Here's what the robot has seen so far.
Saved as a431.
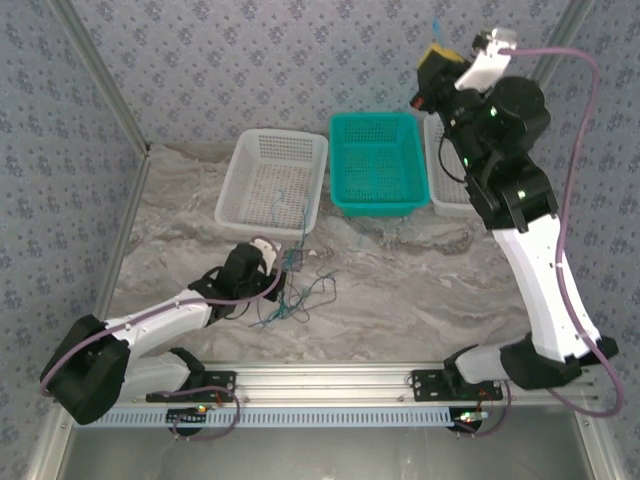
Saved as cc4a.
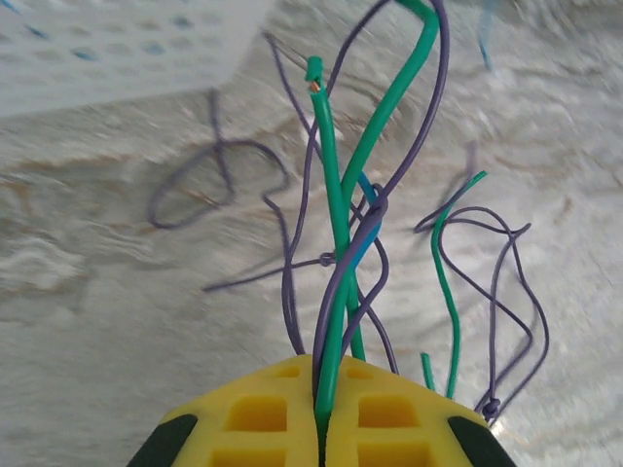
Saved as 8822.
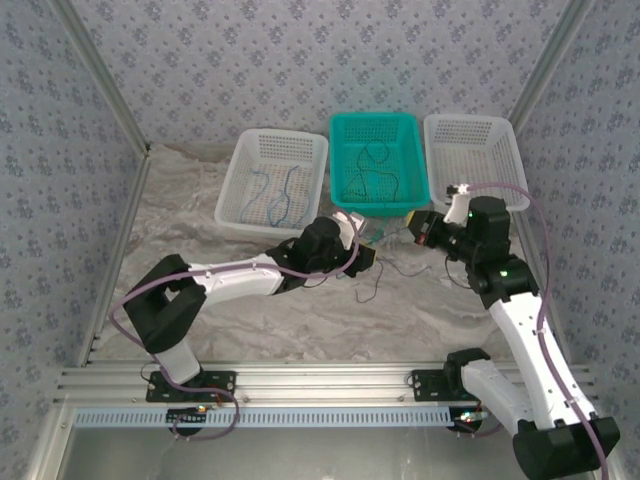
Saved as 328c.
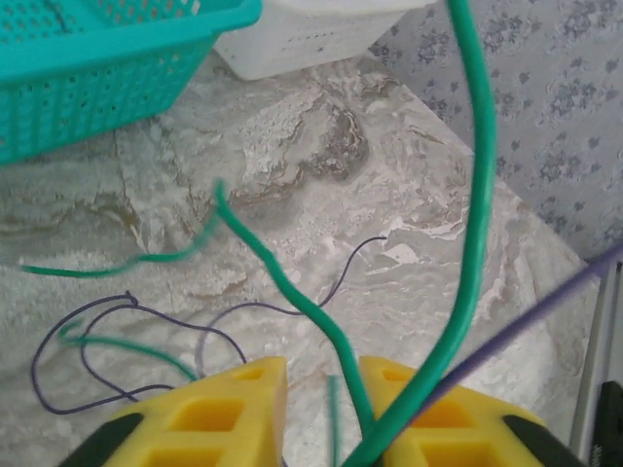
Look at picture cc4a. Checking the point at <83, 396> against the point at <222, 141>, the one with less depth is the point at <83, 396>.
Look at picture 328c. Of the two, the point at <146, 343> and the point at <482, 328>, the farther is the point at <482, 328>.
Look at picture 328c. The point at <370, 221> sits 33.5 centimeters from the camera.
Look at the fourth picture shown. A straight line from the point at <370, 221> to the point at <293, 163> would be 8.3 centimeters long.
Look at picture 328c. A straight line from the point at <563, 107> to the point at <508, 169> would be 10.2 centimeters long.
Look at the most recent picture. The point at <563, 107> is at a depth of 46.2 centimeters.
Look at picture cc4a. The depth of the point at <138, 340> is 14.7 centimeters.
